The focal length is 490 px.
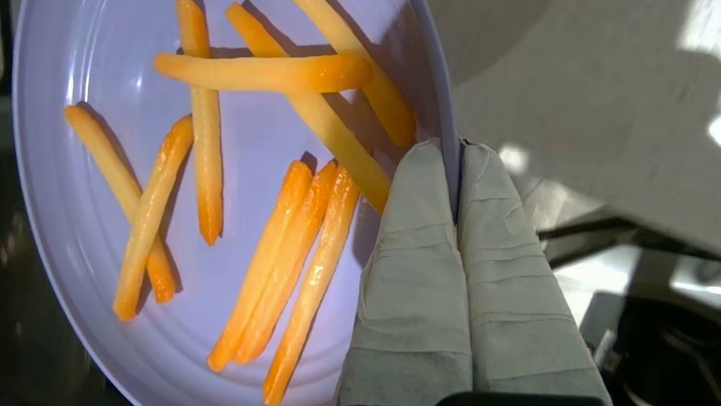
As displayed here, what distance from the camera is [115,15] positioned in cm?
19.3

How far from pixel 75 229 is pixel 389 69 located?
15.2cm

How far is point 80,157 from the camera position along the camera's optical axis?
214 millimetres

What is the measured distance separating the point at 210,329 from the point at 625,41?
0.208 metres

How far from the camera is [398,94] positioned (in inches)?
5.62

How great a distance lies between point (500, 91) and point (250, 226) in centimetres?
13.9

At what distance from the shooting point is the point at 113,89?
203 mm

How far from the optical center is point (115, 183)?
0.665 ft

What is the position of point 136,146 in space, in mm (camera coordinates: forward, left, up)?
(204, 89, 23)

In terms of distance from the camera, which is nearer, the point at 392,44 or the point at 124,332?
the point at 392,44

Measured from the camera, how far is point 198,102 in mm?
175

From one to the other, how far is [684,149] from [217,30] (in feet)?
0.646

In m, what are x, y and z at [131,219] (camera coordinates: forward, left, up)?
(0.202, 0.090, -0.006)

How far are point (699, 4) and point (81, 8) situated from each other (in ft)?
0.801

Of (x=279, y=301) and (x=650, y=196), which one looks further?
(x=650, y=196)

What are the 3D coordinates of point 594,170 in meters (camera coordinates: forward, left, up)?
(0.225, -0.111, 0.015)

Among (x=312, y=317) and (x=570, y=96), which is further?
(x=570, y=96)

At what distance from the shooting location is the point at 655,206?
0.706ft

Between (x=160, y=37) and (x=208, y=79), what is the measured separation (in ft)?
0.142

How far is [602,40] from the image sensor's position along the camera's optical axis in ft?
0.685

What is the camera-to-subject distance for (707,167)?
0.200 m
